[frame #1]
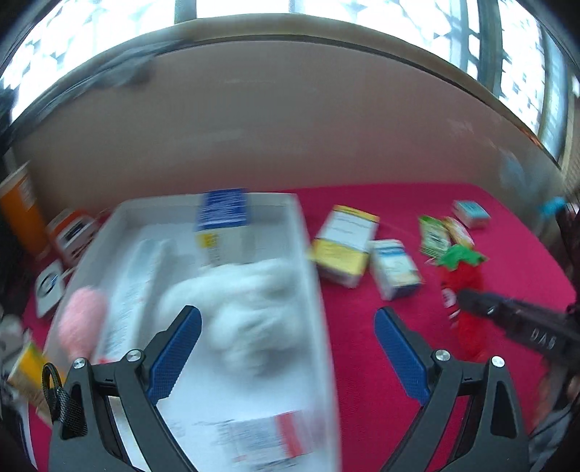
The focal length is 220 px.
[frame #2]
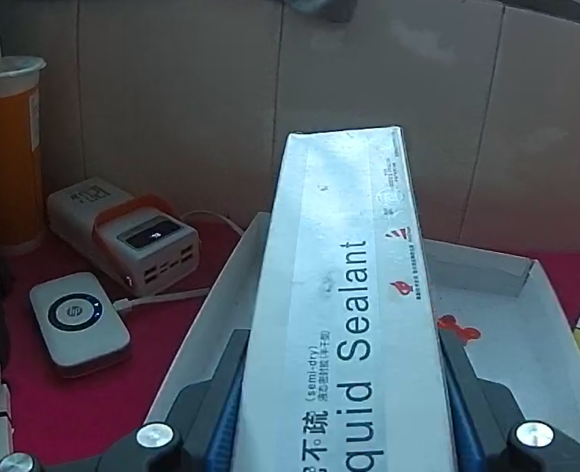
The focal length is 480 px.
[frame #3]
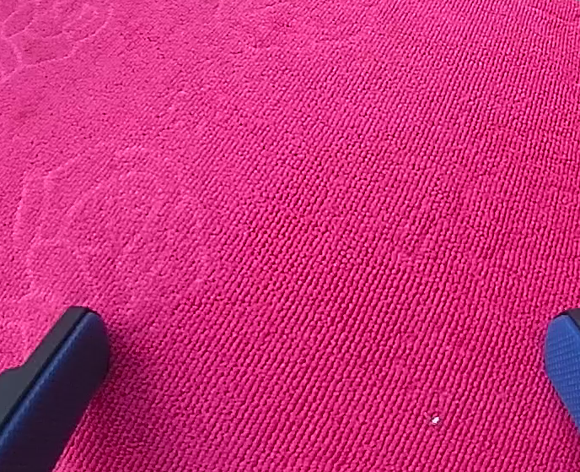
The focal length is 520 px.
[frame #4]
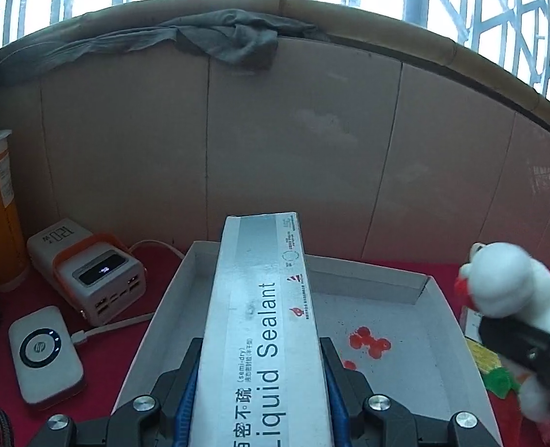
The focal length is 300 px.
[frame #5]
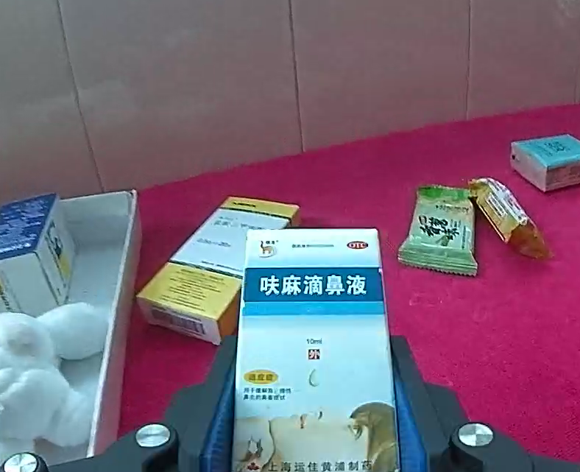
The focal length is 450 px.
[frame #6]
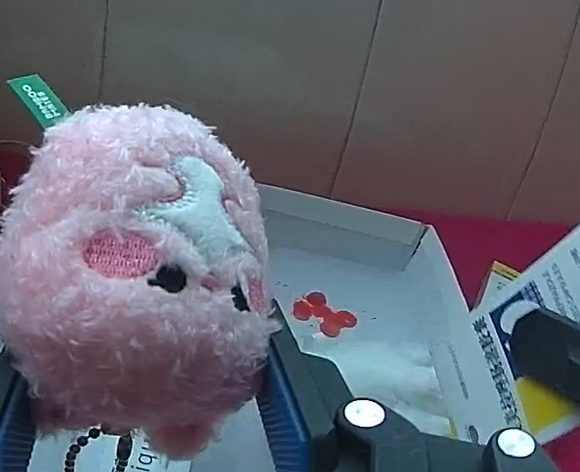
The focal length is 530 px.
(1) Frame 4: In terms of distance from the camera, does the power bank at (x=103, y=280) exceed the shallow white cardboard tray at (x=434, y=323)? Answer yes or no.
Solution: No
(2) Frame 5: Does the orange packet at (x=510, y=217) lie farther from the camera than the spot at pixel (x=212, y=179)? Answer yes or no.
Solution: No
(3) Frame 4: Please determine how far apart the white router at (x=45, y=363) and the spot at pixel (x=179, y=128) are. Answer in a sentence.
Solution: The segment joining the white router at (x=45, y=363) and the spot at pixel (x=179, y=128) has a length of 0.251 metres.
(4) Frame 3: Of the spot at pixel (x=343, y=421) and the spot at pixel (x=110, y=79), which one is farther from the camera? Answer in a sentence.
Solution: Comparing the spot at pixel (x=110, y=79) with the spot at pixel (x=343, y=421), the object at greater depth is the spot at pixel (x=110, y=79).
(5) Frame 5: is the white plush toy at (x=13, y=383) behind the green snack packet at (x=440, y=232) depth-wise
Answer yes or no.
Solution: No
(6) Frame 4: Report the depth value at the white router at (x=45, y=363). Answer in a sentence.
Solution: By my estimate, the white router at (x=45, y=363) is 0.161 metres from the camera.
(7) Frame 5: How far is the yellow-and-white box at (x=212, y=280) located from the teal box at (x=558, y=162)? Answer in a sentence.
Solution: The yellow-and-white box at (x=212, y=280) and the teal box at (x=558, y=162) are 0.289 metres apart.
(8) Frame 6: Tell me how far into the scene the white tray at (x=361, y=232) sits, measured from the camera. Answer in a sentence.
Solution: From where the picture was taken, the white tray at (x=361, y=232) is about 0.369 metres away.
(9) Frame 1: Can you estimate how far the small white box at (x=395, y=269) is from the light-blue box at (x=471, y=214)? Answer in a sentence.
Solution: The estimated distance from the small white box at (x=395, y=269) to the light-blue box at (x=471, y=214) is 0.247 metres.
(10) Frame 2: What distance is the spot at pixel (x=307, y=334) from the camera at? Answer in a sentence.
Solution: The distance from the camera to the spot at pixel (x=307, y=334) is 0.106 metres.
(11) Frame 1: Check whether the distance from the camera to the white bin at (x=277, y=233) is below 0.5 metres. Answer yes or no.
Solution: Yes
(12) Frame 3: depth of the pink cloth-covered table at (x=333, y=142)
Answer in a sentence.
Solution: The camera is separated from the pink cloth-covered table at (x=333, y=142) by 0.141 metres.
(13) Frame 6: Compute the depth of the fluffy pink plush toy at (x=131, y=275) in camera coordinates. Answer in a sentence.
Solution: Relative to the camera, the fluffy pink plush toy at (x=131, y=275) sits at a depth of 0.084 metres.
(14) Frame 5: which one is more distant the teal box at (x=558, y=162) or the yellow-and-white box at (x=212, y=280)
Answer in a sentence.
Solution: Of the teal box at (x=558, y=162) and the yellow-and-white box at (x=212, y=280), the more distant from the viewpoint is the teal box.
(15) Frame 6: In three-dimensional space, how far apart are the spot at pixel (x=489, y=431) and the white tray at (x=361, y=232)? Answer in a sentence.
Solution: The distance from the spot at pixel (x=489, y=431) to the white tray at (x=361, y=232) is 0.229 metres.
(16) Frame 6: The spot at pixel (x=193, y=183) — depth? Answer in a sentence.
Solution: The camera is separated from the spot at pixel (x=193, y=183) by 0.101 metres.
